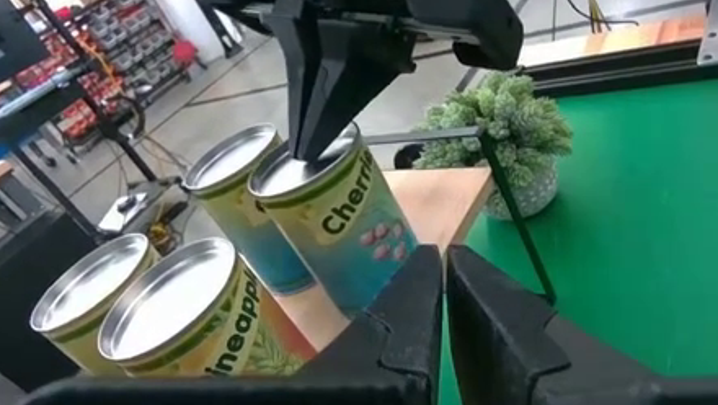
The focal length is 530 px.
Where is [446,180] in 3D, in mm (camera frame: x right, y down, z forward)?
(66, -17, 391)

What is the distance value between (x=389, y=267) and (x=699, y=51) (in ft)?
1.81

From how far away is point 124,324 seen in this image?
24.8 centimetres

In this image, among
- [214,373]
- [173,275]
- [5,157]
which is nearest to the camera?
[214,373]

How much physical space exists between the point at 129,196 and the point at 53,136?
1.96 metres

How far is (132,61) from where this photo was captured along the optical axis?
5712mm

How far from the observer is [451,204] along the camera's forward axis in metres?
0.37

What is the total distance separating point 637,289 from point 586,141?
23.2 cm

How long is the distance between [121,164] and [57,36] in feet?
3.57

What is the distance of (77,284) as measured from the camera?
1.007 feet

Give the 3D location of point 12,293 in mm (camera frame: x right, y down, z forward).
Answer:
(-1436, 373, 2303)

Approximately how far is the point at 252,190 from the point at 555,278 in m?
0.30

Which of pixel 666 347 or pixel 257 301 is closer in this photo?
pixel 257 301

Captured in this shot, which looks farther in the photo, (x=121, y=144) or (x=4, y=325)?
(x=121, y=144)

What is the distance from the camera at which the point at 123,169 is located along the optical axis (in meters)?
4.20

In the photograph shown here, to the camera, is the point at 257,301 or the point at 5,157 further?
the point at 5,157

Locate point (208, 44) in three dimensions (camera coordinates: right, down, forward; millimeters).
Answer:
(-1735, -1825, 6141)

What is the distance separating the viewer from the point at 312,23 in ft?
0.92

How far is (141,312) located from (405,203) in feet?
0.67

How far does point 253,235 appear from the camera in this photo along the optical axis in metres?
0.34

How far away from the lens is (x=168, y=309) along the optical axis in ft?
0.79

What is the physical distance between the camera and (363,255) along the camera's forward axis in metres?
0.29

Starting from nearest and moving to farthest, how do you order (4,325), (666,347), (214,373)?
1. (214,373)
2. (666,347)
3. (4,325)
